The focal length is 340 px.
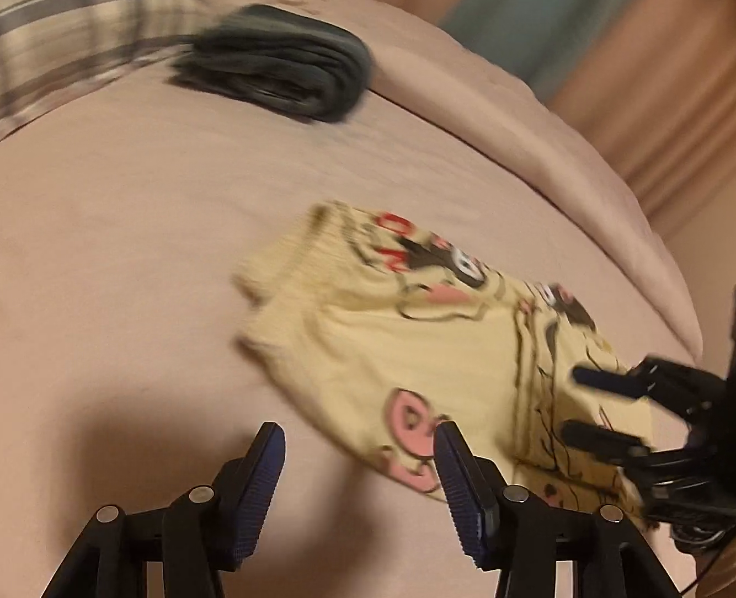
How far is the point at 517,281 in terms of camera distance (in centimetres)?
29.0

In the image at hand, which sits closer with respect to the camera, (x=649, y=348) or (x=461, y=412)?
(x=461, y=412)

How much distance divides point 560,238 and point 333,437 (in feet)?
1.50

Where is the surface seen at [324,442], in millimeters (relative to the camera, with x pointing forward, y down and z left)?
(153, 69, 21)

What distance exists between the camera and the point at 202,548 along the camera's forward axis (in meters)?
0.05

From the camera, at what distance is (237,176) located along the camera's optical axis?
23.5cm

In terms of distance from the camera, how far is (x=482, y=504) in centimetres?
6.7

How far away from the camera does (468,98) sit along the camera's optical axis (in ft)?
1.44

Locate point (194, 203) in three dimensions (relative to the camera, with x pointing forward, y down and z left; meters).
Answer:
(0.202, -0.068, 0.116)

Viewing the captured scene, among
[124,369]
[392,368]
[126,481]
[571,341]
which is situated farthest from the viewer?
[571,341]

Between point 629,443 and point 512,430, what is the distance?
96 millimetres

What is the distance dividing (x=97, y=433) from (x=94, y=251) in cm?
10.5

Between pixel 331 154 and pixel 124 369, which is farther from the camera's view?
pixel 331 154

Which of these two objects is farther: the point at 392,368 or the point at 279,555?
the point at 392,368

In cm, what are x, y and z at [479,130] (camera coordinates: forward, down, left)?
(46.9, -26.9, -17.2)

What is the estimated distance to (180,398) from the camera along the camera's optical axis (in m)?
0.14

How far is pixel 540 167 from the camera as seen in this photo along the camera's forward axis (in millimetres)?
489

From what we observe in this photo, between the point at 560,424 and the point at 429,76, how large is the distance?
0.48 m

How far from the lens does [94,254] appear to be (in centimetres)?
14.9

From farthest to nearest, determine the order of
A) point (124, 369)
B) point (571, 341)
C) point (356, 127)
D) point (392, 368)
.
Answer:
1. point (356, 127)
2. point (571, 341)
3. point (392, 368)
4. point (124, 369)

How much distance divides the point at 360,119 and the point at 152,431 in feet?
1.30

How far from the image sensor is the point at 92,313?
0.434 feet

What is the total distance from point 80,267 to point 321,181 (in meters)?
0.20
